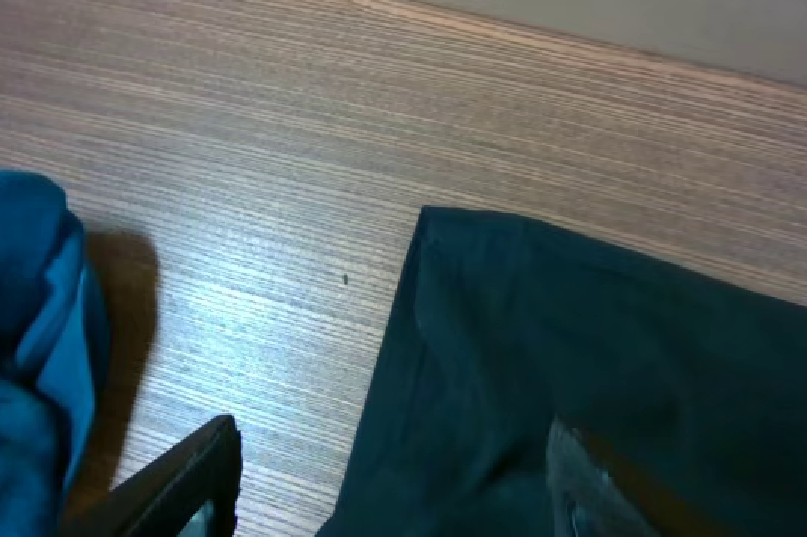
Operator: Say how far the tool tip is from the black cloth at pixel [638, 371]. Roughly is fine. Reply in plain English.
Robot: From the fingertips, the distance to the black cloth at pixel [638, 371] comes to 15 cm.
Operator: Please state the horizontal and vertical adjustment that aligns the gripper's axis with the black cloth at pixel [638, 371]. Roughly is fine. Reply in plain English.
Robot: The sideways and vertical offset from the gripper's axis to the black cloth at pixel [638, 371] is 10 cm right and 5 cm down.
